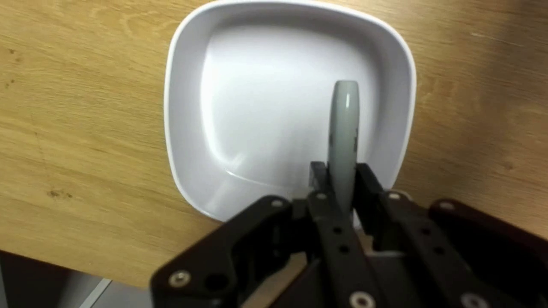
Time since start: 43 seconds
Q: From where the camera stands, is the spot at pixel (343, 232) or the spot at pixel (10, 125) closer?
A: The spot at pixel (343, 232).
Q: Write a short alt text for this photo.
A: A black gripper holds a slim grey-green object over a white square bowl on a wooden surface.
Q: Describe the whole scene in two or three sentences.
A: A black gripper reaches in from the bottom of the view, holding a slim grey-green object with a rounded end. Beyond it, a white, square bowl with rounded corners sits on a light wooden surface. The bowl looks empty apart from the object held in front of it.
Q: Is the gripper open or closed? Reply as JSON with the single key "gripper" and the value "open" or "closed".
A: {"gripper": "closed"}
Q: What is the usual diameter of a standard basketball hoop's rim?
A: 18 inches (about 46 cm)
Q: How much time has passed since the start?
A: 43 seconds
